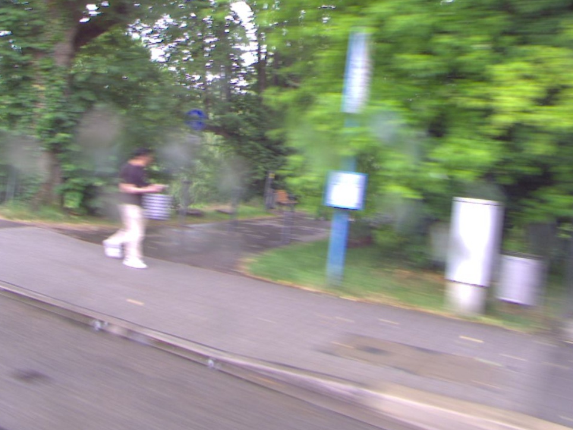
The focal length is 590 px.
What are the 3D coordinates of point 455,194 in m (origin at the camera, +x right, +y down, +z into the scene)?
(2.33, -0.28, 8.31)

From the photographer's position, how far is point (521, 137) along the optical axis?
8.31m

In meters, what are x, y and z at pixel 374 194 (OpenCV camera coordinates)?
(1.48, -0.34, 10.06)

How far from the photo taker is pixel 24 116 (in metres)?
12.1

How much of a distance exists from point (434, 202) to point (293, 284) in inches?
93.1

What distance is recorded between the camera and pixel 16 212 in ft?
38.4

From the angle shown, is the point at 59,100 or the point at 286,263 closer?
the point at 286,263

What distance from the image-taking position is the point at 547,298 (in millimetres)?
8673

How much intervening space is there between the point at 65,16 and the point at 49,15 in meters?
0.34

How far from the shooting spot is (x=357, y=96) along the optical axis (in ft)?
25.7

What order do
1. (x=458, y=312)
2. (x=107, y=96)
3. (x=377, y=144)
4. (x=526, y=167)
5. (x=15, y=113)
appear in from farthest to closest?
(x=107, y=96)
(x=15, y=113)
(x=526, y=167)
(x=377, y=144)
(x=458, y=312)

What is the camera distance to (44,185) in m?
12.1

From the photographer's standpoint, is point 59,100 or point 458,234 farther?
point 59,100

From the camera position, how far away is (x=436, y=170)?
771cm

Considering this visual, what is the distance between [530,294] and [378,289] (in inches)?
77.2

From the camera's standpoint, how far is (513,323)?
273 inches

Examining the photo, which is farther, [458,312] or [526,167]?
[526,167]

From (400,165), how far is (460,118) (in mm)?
1725

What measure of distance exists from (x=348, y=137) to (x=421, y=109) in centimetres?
116

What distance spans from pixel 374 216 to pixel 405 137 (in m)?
1.61

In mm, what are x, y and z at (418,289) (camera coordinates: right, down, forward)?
(1817, 978, 8335)

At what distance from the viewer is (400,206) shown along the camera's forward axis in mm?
8059

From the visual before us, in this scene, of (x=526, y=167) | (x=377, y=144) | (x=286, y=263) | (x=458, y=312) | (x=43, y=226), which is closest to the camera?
(x=458, y=312)
